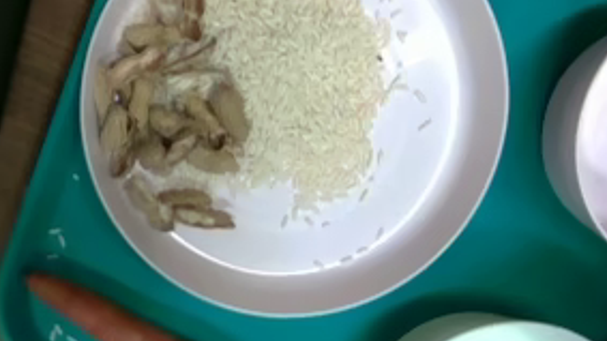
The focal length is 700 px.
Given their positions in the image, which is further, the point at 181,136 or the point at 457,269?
the point at 457,269

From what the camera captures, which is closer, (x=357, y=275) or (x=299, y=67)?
(x=299, y=67)

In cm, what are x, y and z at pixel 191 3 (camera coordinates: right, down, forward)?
(-4.9, -7.3, 30.3)

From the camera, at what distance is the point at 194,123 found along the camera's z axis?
0.303 meters

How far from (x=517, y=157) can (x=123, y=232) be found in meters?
0.190

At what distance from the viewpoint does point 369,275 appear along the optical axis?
1.107 ft

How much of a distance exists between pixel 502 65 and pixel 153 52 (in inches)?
5.97

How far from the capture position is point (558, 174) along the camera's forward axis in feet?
1.109

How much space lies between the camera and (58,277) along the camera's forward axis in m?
0.307

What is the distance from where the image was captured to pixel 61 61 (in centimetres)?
30.5

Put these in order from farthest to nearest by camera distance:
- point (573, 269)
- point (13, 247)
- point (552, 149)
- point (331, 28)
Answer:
point (573, 269), point (552, 149), point (331, 28), point (13, 247)

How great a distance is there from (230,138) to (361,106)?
0.209 ft

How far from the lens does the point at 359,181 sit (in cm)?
33.8

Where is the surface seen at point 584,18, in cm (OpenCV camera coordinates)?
(12.6, -7.0, 35.7)

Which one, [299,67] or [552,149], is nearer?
[299,67]

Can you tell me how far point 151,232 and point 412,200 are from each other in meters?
0.124

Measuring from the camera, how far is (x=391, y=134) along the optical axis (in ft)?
1.114

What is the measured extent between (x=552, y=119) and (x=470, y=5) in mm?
64

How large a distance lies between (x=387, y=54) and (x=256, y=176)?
8.1 centimetres

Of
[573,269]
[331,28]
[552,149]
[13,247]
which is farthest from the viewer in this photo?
[573,269]

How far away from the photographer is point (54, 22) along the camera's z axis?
0.302 m

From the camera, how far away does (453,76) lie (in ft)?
1.114

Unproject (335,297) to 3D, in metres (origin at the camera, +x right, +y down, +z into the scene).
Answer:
(0.014, 0.059, 0.333)
